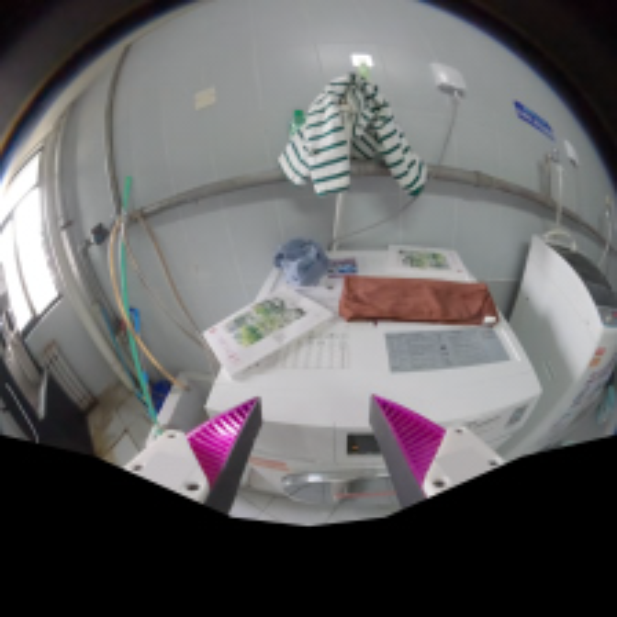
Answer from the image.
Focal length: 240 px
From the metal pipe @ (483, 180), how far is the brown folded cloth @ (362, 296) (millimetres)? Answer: 537 millimeters
